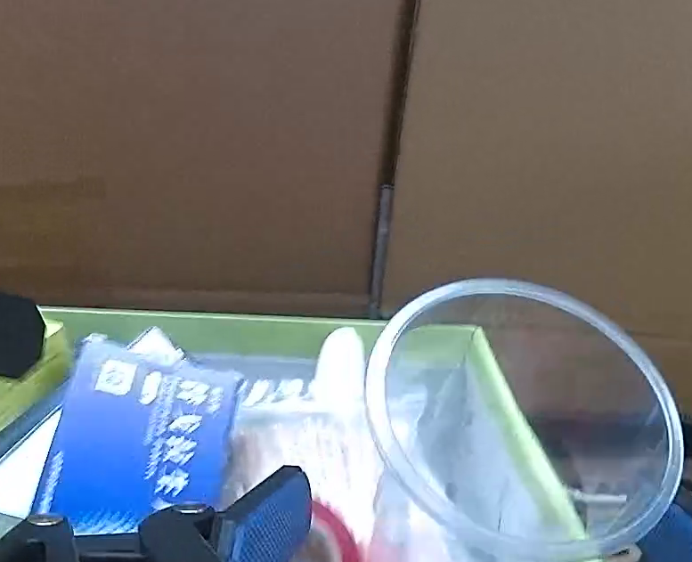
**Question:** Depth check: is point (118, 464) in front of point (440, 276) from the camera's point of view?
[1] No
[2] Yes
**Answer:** [2]

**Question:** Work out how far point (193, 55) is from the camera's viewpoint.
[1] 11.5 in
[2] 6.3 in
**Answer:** [1]

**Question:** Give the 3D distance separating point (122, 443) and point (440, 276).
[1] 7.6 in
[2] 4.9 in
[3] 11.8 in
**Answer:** [1]

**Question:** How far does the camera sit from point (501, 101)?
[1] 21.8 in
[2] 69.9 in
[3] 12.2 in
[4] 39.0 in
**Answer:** [3]

